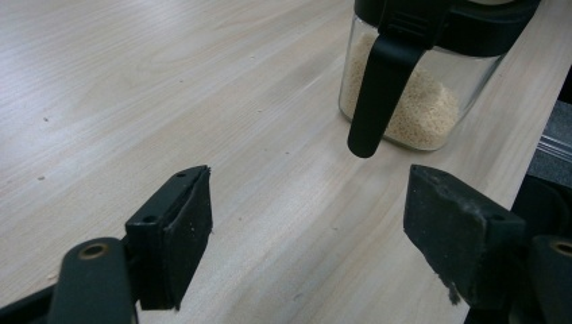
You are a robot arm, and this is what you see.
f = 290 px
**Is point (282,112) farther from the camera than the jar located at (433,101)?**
Yes.

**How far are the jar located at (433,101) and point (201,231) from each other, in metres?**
About 0.131 m.

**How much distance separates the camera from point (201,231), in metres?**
About 0.088 m.

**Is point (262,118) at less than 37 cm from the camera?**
Yes.

